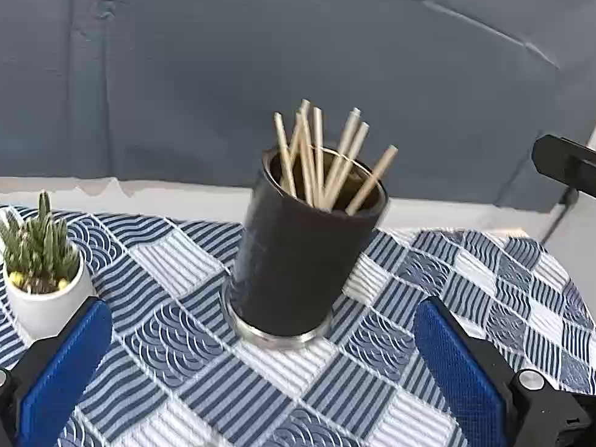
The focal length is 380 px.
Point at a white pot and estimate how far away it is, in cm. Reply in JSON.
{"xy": [43, 314], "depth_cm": 24.5}
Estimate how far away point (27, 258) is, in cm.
24.0
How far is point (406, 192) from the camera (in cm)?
58.4
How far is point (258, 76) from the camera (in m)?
0.42
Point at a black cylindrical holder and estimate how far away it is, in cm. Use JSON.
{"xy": [297, 253], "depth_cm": 27.6}
